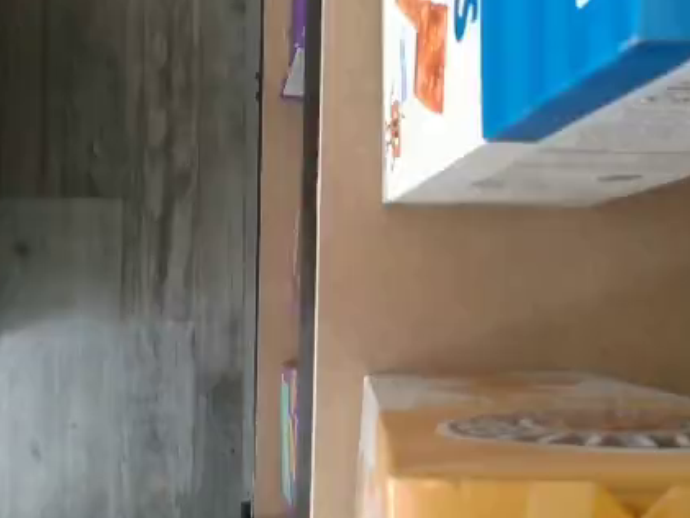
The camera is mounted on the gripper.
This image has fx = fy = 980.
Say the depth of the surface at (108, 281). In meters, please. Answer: approx. 1.021 meters
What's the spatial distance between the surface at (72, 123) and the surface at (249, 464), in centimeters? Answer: approx. 39.2 centimeters
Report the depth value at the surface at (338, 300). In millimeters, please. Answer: approx. 327 millimeters
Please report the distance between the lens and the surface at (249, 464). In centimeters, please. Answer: approx. 102.5 centimeters
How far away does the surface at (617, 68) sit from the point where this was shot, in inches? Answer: approx. 5.4 inches
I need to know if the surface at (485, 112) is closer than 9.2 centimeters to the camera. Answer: no
